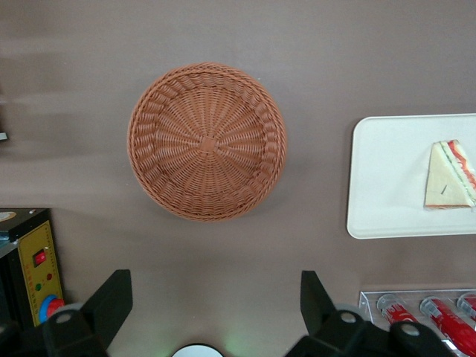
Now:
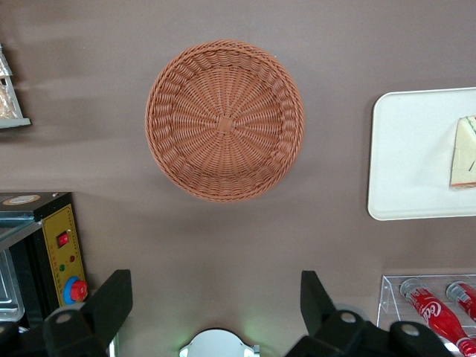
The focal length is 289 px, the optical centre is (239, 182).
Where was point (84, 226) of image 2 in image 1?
[62, 242]
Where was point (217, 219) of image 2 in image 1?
[199, 237]
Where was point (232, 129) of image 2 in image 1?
[215, 148]
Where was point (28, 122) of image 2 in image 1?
[5, 137]
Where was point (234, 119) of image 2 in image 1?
[217, 139]
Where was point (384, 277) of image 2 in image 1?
[362, 293]
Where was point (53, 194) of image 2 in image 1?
[31, 211]
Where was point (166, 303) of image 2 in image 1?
[147, 320]
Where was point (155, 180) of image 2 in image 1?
[136, 197]
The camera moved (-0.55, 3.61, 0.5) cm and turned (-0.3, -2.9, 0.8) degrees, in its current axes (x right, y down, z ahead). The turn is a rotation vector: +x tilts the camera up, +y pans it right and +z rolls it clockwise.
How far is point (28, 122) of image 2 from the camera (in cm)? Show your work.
Match in image 1: (5, 137)
Lens distortion: small
With the camera's turn undone = (5, 137) rotated by (0.3, 2.9, -0.8) degrees = (28, 140)
Disparity in y = 140 − 122 = 18 px
Pixels from centre = 140 − 182 = -42 px
Depth = (focal length × move down − pixels from centre × move ahead) ÷ disparity = (289 × 3.61 − (-42) × 0.5) ÷ 18 = (1043.29 − (-21)) ÷ 18 = 1064.29 ÷ 18 = 59.1 cm
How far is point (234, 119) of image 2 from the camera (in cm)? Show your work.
Match in image 1: (217, 139)
Lens distortion: small
With the camera's turn undone = (217, 139) rotated by (0.3, 2.9, -0.8) degrees = (231, 138)
Disparity in y = 138 − 119 = 19 px
Pixels from centre = 138 − 182 = -44 px
Depth = (focal length × move down − pixels from centre × move ahead) ÷ disparity = (289 × 3.61 − (-44) × 0.5) ÷ 19 = (1043.29 − (-22)) ÷ 19 = 1065.29 ÷ 19 = 56.1 cm
